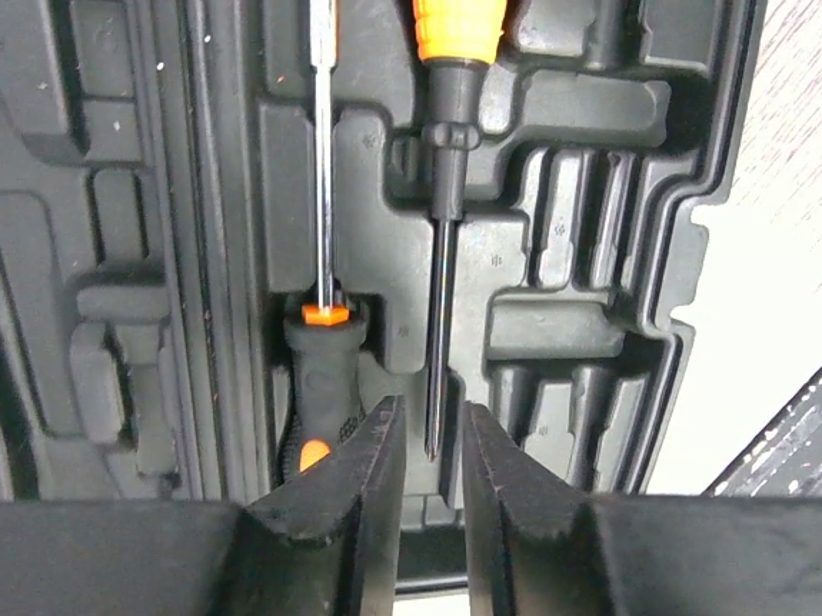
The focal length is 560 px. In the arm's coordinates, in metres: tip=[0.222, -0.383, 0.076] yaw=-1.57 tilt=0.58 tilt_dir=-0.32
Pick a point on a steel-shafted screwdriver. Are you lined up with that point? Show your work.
Steel-shafted screwdriver: pixel (459, 32)
Spot straight below the gripper: (410, 363)
Gap right in the image ≈ 0.011 m
Gap up in the image ≈ 0.094 m
Image right, in the arm's axes = (cos(yaw), sin(yaw)) = (cos(-1.57), sin(-1.57)) = (0.001, -1.000)
Image up, in the arm's axes = (-sin(yaw), cos(yaw)) = (1.000, 0.001)
Move = gap right * image right + gap up * image up = 0.011 * (0.001, -1.000) + 0.094 * (1.000, 0.001) = (0.094, -0.011) m
Target = tip + move = (0.222, -0.383) + (0.094, -0.011) = (0.316, -0.394) m
Length of the move = sqrt(0.094^2 + (-0.011)^2) = 0.095 m
Lined up (within 0.02 m)? 0.095 >= 0.02, so no
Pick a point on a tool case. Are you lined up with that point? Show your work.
Tool case: pixel (147, 250)
Spot straight below the gripper: (410, 363)
Gap right in the image ≈ -0.079 m
Gap up in the image ≈ 0.034 m
Image right, in the arm's axes = (cos(yaw), sin(yaw)) = (cos(-1.57), sin(-1.57)) = (0.001, -1.000)
Image up, in the arm's axes = (-sin(yaw), cos(yaw)) = (1.000, 0.001)
Move = gap right * image right + gap up * image up = -0.079 * (0.001, -1.000) + 0.034 * (1.000, 0.001) = (0.034, 0.079) m
Target = tip + move = (0.222, -0.383) + (0.034, 0.079) = (0.256, -0.304) m
Length of the move = sqrt(0.034^2 + 0.079^2) = 0.086 m
Lined up (within 0.02 m)? 0.086 >= 0.02, so no
